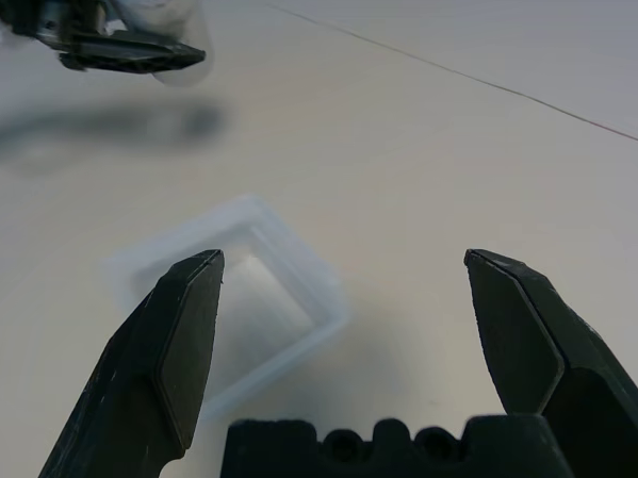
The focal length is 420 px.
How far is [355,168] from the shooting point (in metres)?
0.37

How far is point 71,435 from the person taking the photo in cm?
6.5

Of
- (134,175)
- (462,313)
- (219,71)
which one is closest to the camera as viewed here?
(462,313)

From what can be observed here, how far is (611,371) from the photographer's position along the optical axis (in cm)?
7.4

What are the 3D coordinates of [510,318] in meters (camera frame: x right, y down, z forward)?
(0.045, 0.019, 0.098)

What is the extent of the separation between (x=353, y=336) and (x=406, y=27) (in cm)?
56.1

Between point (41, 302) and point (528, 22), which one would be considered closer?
point (41, 302)

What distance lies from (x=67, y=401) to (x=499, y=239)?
0.940 ft

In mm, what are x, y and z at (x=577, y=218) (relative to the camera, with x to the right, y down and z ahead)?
(191, -15, 310)

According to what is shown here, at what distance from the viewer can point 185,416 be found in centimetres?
9.0

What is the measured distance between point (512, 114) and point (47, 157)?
18.49 inches

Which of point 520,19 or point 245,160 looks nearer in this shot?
point 245,160

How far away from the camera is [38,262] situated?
29.8 cm

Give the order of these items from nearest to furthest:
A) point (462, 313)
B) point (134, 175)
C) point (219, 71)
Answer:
1. point (462, 313)
2. point (134, 175)
3. point (219, 71)

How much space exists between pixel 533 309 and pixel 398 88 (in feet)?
1.43

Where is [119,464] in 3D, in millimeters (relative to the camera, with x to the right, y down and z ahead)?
(-33, 38, 68)

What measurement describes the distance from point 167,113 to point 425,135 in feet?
0.92

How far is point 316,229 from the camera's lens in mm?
308

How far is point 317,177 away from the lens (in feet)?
1.18

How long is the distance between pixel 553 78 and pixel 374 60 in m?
0.21

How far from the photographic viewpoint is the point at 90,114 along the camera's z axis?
0.47 meters

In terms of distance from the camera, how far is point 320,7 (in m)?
0.74
